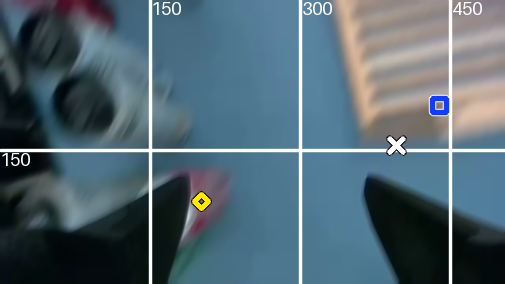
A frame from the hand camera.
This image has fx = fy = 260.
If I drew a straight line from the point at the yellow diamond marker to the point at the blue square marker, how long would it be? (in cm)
29.1

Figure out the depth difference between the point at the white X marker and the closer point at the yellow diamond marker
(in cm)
7.6

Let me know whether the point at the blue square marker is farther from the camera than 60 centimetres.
nope

